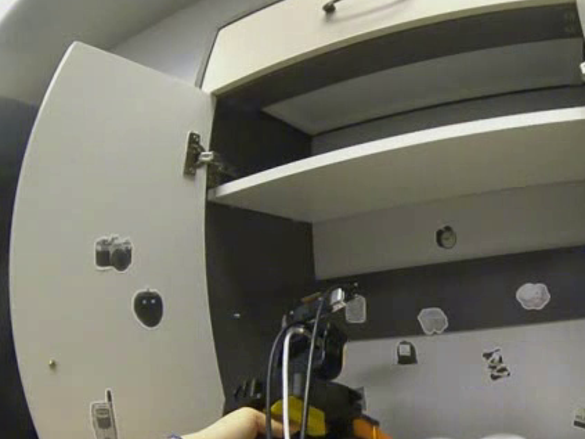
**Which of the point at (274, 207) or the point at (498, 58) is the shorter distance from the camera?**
The point at (498, 58).

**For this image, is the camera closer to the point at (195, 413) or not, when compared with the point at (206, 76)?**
Yep.

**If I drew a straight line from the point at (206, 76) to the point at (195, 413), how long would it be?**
About 0.503 m.

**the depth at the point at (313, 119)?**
About 0.763 m.

